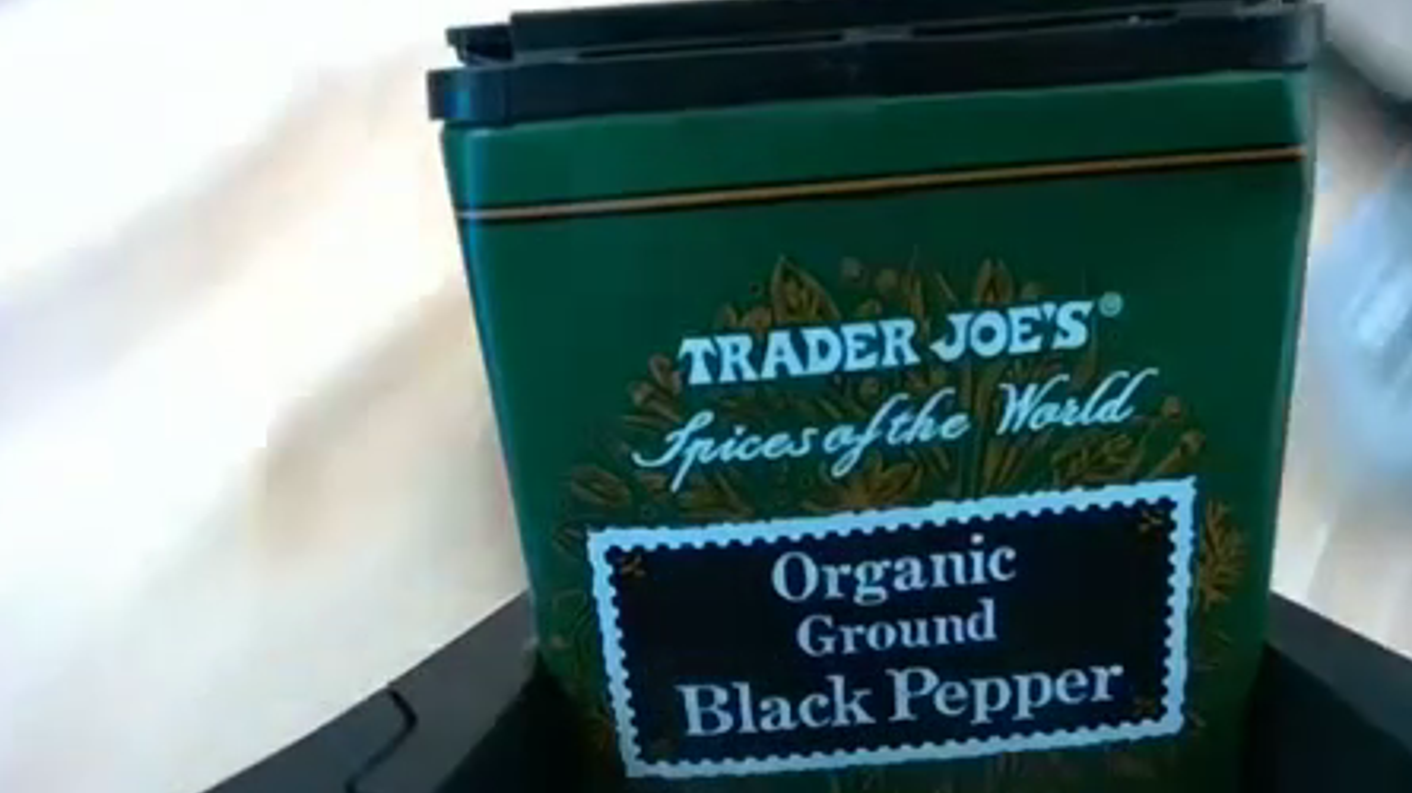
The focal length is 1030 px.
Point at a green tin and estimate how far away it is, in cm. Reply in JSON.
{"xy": [883, 229], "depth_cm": 6.5}
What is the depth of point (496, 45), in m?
0.065
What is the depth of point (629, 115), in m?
0.062
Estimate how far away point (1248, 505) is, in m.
0.072
